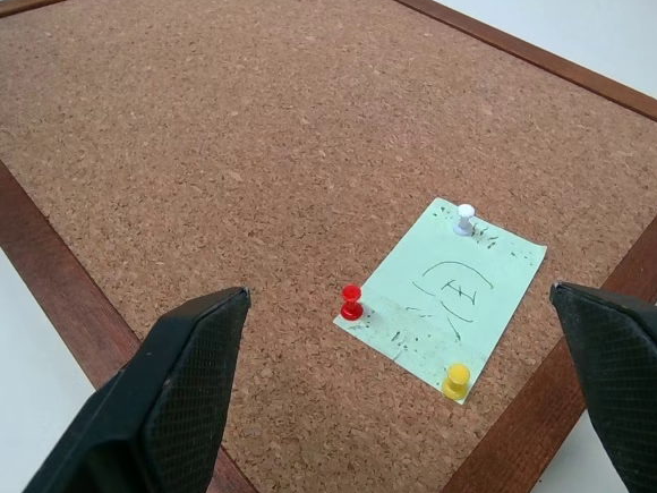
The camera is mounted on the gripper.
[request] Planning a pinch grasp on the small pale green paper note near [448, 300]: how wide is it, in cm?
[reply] 5.0 cm
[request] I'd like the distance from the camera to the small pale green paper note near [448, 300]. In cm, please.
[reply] 16.2 cm
